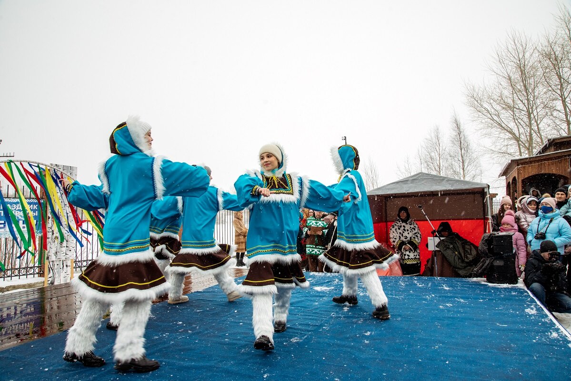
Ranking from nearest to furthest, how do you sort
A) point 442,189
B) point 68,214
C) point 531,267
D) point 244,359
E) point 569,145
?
point 244,359
point 531,267
point 68,214
point 442,189
point 569,145

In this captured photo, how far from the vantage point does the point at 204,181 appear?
8.53ft

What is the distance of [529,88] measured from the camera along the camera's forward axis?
16125 millimetres

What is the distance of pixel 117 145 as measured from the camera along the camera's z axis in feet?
7.95

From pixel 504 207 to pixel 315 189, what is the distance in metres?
4.73

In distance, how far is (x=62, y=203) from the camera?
562cm

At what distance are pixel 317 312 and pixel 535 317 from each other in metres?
2.09

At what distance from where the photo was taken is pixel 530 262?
4434 millimetres

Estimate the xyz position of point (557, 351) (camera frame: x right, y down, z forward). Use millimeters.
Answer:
(1940, 1145, 2381)

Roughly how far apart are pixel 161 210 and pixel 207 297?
1400mm

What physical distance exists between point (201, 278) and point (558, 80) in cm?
1688

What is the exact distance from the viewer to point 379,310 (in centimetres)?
334

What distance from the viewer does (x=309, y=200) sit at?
10.1 ft

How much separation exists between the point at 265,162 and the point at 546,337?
2668 mm

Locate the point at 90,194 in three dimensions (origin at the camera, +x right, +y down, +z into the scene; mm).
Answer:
(-1677, 35, 2879)

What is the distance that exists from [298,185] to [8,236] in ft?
20.6

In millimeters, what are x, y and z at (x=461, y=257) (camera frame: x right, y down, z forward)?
(3073, 1170, 5848)

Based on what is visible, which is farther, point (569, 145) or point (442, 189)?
point (569, 145)

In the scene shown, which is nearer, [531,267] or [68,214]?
[531,267]

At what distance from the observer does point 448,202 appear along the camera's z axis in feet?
24.0

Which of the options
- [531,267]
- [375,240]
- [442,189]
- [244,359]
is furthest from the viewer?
[442,189]

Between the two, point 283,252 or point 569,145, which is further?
point 569,145

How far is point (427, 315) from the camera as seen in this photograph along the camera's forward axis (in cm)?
346
